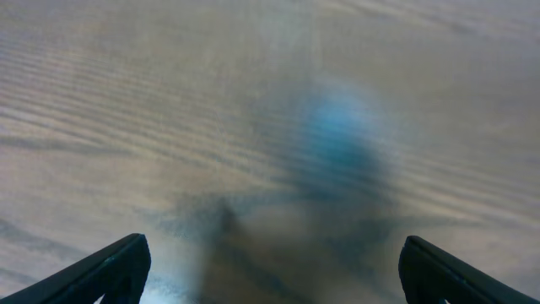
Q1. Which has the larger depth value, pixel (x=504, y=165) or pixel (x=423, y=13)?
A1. pixel (x=423, y=13)

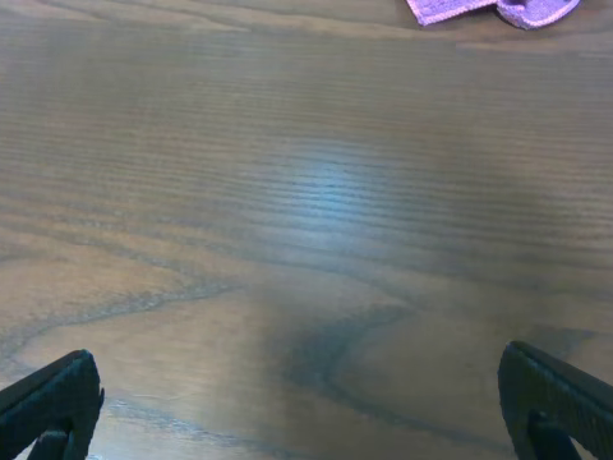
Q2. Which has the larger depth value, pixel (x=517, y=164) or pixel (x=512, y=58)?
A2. pixel (x=512, y=58)

